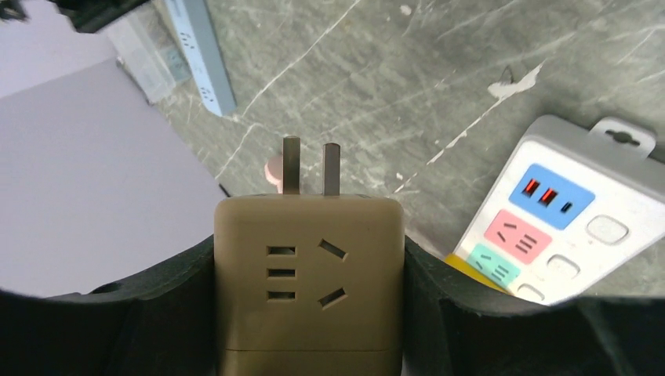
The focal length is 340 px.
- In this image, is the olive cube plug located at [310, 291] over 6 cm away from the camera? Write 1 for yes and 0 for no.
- 1
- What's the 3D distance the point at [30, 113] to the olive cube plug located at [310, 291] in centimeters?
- about 84.1 cm
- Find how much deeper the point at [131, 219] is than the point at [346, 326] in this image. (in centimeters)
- about 55.1 cm
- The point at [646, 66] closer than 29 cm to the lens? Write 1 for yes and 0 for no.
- 1
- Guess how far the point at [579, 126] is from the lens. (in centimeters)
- about 18.7 cm
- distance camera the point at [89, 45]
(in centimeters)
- about 70.1 cm
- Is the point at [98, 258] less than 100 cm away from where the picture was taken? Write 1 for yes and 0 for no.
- 1
